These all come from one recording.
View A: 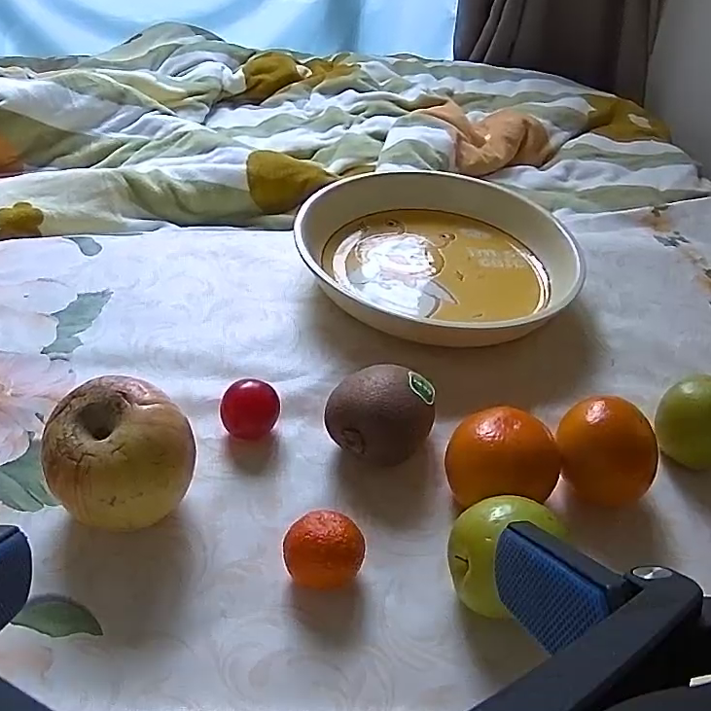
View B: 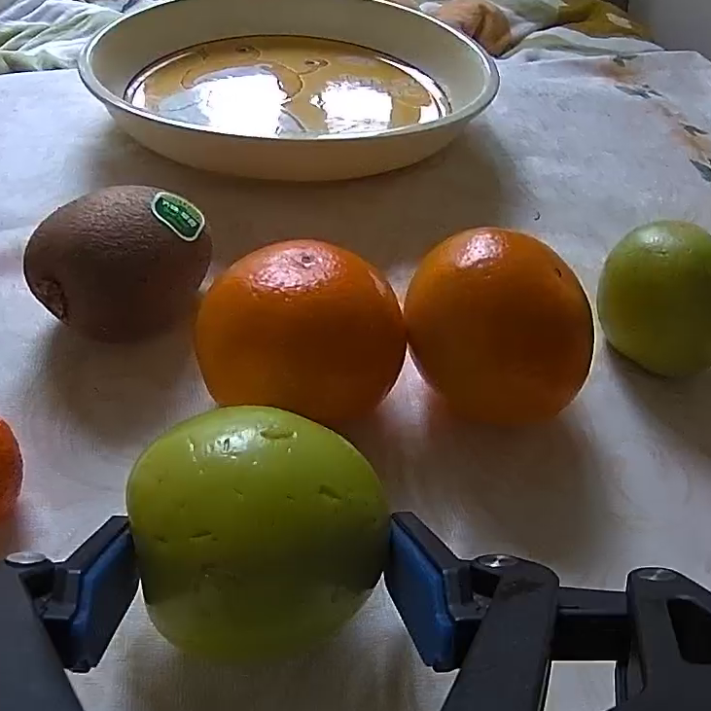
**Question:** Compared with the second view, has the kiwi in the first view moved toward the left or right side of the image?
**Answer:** right

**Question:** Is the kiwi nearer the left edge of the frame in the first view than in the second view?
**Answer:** no

